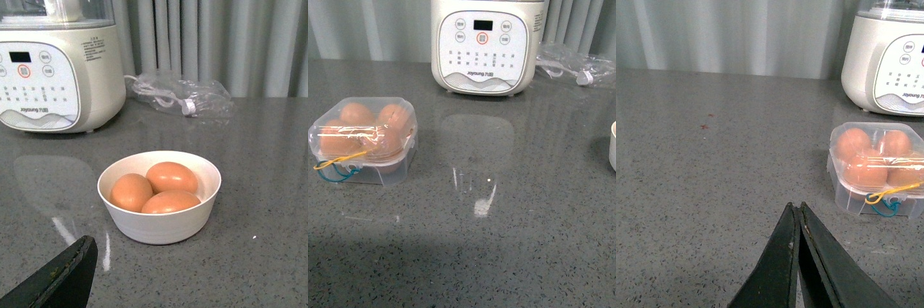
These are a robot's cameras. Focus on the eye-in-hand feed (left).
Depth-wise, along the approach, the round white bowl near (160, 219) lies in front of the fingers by 11.1 cm.
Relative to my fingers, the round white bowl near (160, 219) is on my left.
